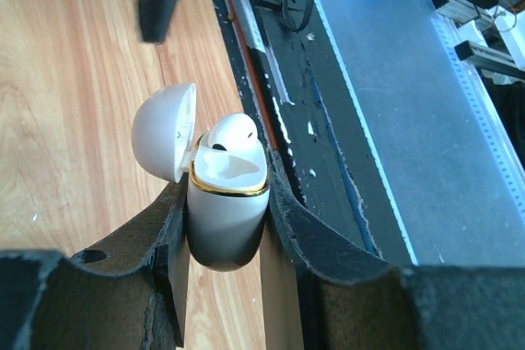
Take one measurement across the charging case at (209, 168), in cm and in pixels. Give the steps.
Real size ≈ 5.2 cm
Edges: (162, 88), (256, 248)
Size in pixels = sqrt((256 - 162)^2 + (248 - 88)^2) = 186 px
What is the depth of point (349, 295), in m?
0.044
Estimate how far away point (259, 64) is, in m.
0.356
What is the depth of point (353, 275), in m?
0.066
